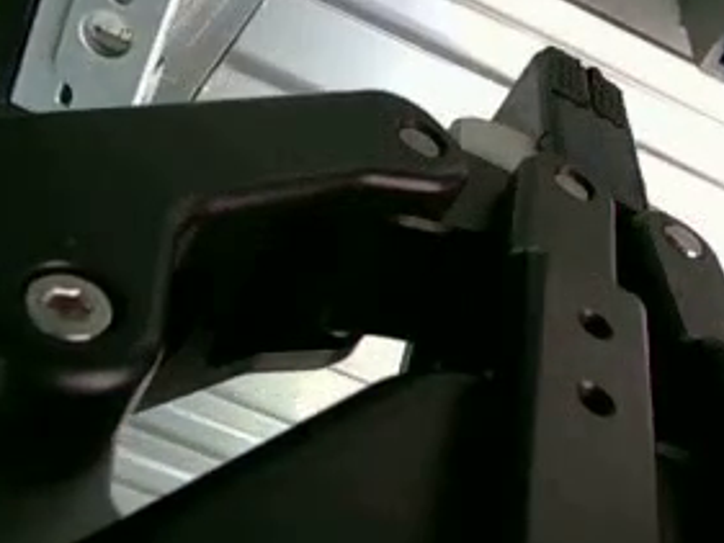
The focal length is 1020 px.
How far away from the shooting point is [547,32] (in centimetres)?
35.6

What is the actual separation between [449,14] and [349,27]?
37 millimetres

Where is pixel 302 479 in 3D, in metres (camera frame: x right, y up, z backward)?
(-0.004, -0.015, -0.077)

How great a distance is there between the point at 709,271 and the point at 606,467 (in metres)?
0.051

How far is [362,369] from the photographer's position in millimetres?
459

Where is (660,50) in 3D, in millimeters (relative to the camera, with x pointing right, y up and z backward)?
(107, 80, -352)

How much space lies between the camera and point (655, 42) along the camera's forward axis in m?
0.351

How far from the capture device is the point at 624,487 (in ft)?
0.250

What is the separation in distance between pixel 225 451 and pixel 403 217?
0.404 metres

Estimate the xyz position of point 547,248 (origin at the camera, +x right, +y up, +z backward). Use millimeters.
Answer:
(19, 2, -104)

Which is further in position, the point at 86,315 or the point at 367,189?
the point at 367,189

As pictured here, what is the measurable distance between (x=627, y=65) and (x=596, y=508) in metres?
0.310

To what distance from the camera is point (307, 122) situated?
0.355ft

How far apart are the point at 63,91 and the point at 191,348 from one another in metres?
0.119

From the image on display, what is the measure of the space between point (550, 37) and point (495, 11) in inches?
0.86

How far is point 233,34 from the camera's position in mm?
312

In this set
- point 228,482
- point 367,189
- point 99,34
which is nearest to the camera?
point 228,482

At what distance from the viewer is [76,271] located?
7.9 cm

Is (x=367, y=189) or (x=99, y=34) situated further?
(x=99, y=34)

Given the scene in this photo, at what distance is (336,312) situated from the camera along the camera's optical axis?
0.110 metres

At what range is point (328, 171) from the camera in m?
0.102

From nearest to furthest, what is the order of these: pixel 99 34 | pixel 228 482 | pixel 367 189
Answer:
pixel 228 482 → pixel 367 189 → pixel 99 34

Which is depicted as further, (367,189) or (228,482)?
(367,189)
